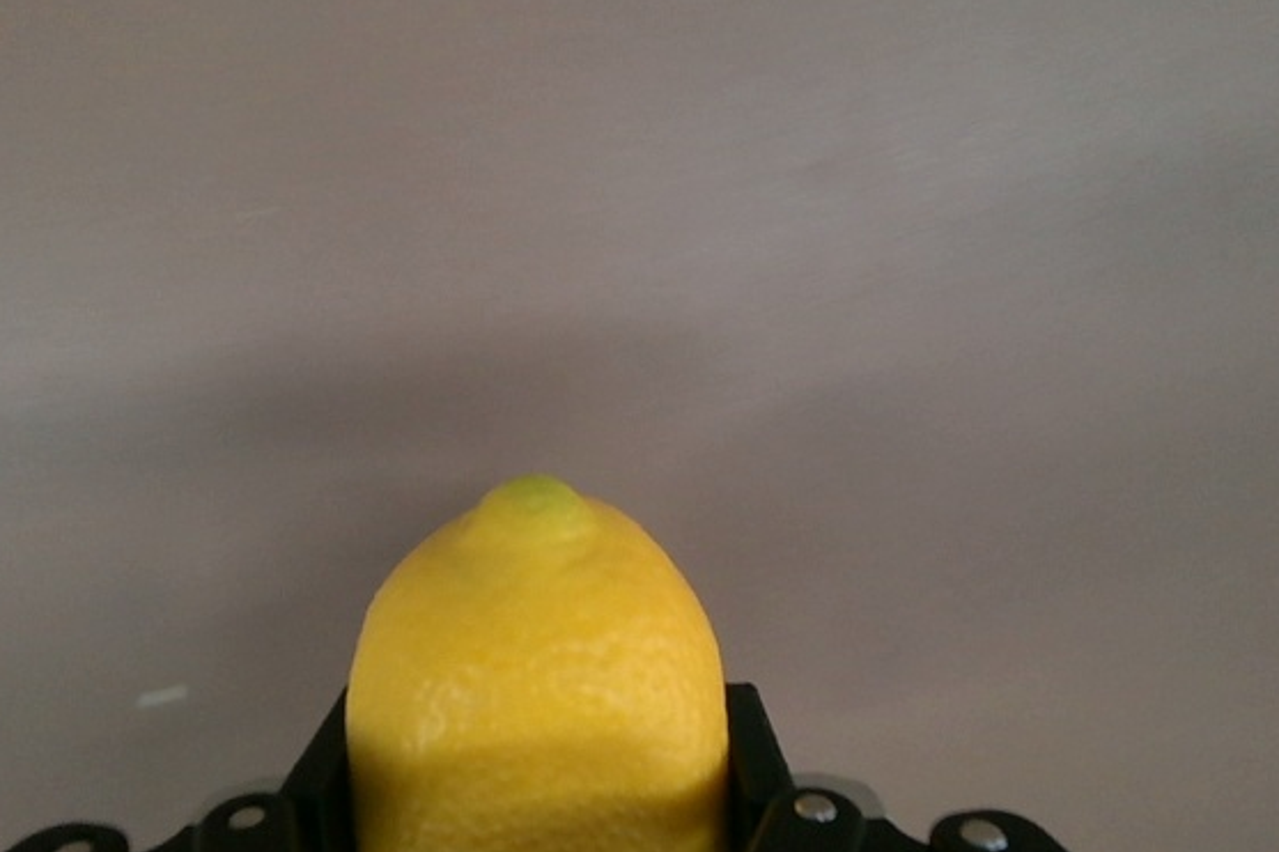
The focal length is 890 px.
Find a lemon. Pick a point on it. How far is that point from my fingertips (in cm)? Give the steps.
Where the fingertips would meet: pixel (551, 722), depth ≈ 16.4 cm
Lemon: pixel (536, 715), depth ≈ 11.4 cm
Forward = object depth - fingertip depth = 11.4 - 16.4 = -5.0 cm
Right of the fingertips ≈ 0.1 cm
Down from the fingertips ≈ -1.9 cm
Total distance = √(forward² + right² + down²) = √((-5.0)² + 0.1² + (-1.9)²) = 5.3 cm
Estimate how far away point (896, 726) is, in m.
0.257
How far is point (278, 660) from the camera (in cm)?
25.4
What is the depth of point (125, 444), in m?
0.247
